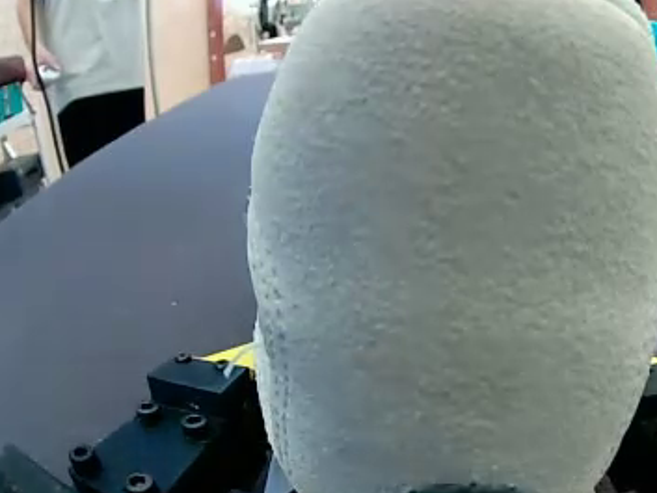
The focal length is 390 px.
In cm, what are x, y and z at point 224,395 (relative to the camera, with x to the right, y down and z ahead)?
(-2.3, 3.0, 7.5)

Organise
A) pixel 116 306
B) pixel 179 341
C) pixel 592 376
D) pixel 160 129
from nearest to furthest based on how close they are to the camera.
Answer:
pixel 592 376, pixel 179 341, pixel 116 306, pixel 160 129

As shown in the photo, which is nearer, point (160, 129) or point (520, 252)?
point (520, 252)

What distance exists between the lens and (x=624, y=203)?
41 millimetres

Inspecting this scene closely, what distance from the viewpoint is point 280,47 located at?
90.98 inches

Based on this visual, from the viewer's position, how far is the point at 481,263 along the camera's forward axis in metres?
0.04

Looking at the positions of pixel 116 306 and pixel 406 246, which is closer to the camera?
pixel 406 246

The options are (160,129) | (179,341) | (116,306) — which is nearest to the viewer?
(179,341)

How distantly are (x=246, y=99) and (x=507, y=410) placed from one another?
2.029 feet

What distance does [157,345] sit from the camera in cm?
15.9

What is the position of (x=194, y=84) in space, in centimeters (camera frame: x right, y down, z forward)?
(-157.0, -168.2, 391.1)

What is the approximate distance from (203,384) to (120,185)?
31.0 cm

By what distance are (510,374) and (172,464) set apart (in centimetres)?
5.7

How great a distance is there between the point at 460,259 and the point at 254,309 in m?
0.14

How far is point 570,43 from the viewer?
0.124 feet

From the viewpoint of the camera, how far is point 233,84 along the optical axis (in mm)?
727

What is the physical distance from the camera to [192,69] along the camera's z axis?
3812 mm

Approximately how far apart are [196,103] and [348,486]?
65.4 cm

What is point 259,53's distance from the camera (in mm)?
2303

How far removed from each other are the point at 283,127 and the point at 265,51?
2585 millimetres

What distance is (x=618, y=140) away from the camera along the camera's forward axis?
0.04m

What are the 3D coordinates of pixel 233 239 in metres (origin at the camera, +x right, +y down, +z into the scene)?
(-0.057, -0.003, 0.229)

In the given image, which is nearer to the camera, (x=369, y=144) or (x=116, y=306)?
(x=369, y=144)
